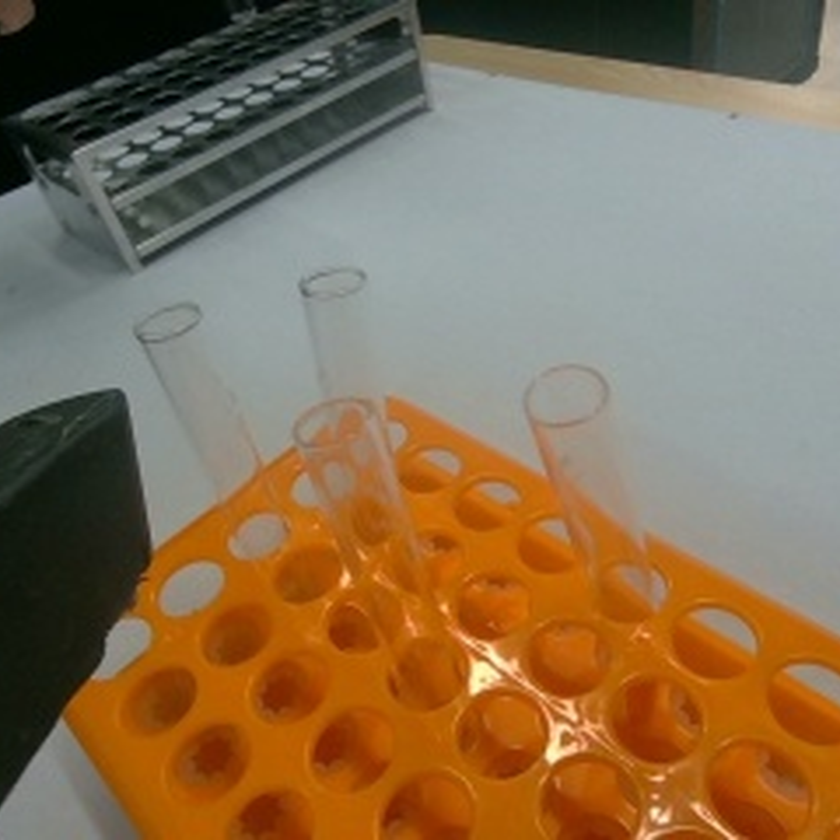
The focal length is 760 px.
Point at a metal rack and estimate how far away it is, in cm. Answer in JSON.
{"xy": [148, 148], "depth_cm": 41.8}
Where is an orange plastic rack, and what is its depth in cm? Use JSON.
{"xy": [715, 726], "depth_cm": 15.1}
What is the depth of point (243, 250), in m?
0.429
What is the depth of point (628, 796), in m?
0.147
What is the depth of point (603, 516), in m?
0.149
